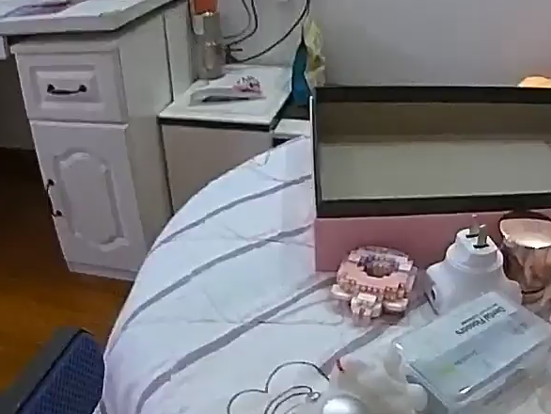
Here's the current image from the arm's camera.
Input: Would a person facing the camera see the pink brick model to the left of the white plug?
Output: no
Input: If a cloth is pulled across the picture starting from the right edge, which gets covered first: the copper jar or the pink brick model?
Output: the copper jar
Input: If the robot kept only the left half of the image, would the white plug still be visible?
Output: no
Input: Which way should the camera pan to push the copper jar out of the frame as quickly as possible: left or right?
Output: left
